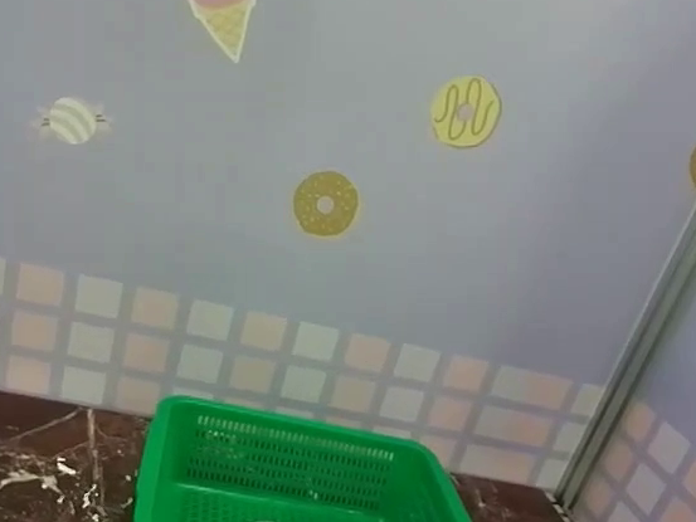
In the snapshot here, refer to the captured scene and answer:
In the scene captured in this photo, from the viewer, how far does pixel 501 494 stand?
3.250ft

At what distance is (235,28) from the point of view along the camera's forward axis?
822mm

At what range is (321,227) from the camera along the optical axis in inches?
35.51

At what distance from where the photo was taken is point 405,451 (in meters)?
0.82

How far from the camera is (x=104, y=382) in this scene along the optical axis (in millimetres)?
909

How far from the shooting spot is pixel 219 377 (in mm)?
939

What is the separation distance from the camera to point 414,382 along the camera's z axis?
993 millimetres

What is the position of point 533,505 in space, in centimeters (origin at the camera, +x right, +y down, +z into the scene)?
(27.8, 36.7, 99.1)

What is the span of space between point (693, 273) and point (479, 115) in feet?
1.23

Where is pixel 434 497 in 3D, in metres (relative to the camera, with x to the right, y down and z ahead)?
(0.100, 0.273, 0.752)

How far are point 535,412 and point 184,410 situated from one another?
567 millimetres

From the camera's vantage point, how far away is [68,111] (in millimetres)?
809

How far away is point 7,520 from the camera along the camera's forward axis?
62.5cm

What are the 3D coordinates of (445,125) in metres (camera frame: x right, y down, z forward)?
(0.123, -0.171, 0.900)
